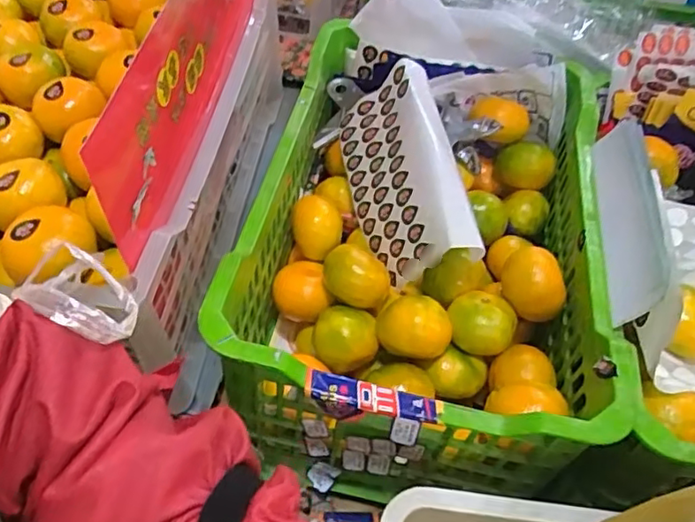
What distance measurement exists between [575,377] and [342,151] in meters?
0.334

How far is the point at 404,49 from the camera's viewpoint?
71.9 cm

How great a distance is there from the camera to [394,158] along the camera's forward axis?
0.593 m

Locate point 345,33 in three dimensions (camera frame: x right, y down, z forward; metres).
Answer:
(-0.003, -0.273, 0.712)

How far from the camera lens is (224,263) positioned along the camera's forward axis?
46.1 centimetres

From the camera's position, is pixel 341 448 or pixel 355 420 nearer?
pixel 355 420

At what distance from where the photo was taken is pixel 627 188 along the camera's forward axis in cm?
57.8

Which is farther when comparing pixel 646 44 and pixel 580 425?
pixel 646 44

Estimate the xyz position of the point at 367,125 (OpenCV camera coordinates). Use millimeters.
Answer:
(22, -147, 647)

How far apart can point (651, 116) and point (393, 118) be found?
0.293 meters

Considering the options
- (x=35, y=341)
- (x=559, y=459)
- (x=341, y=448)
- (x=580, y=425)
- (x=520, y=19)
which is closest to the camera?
(x=35, y=341)

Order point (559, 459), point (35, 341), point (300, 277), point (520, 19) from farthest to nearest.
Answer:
1. point (520, 19)
2. point (300, 277)
3. point (559, 459)
4. point (35, 341)

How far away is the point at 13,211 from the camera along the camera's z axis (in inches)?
19.37

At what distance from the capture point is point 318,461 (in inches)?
21.81

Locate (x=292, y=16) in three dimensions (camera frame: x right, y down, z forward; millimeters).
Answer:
(-95, -420, 1020)

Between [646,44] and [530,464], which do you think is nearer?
[530,464]

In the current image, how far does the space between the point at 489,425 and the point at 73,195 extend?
0.409 metres

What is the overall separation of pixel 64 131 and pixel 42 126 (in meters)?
0.025

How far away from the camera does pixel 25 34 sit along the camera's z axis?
0.625 meters

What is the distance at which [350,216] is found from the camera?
663mm

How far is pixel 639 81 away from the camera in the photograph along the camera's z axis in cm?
67.0

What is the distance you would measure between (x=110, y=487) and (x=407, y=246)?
35.4 cm

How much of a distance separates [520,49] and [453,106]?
0.349ft
